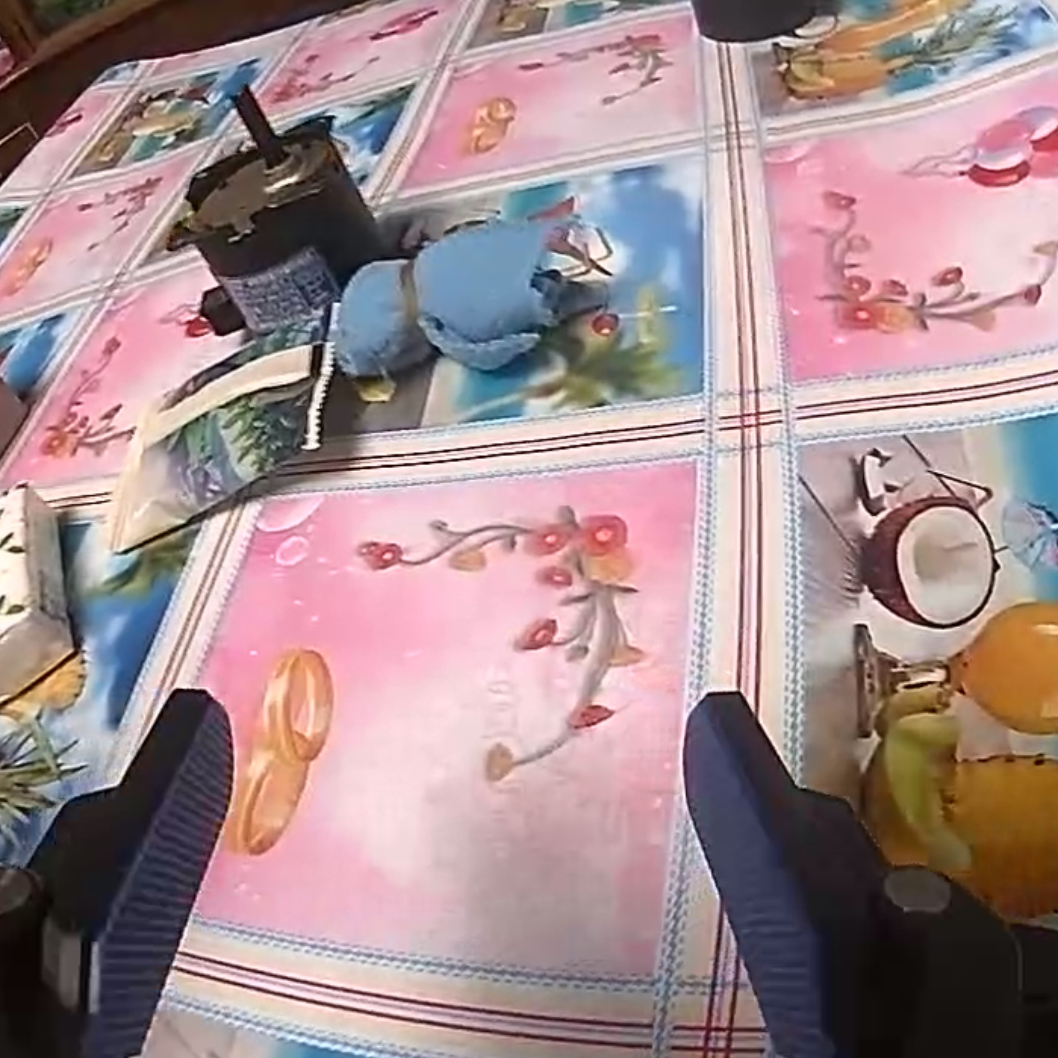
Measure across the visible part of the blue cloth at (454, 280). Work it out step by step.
Real size ≈ 3.8 cm
Endpoints: (451, 231), (459, 360)
Apparent size = √((459 − 451)² + (360 − 231)²) = 129 px
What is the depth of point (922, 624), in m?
0.166
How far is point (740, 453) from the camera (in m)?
0.215
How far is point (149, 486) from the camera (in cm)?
27.7
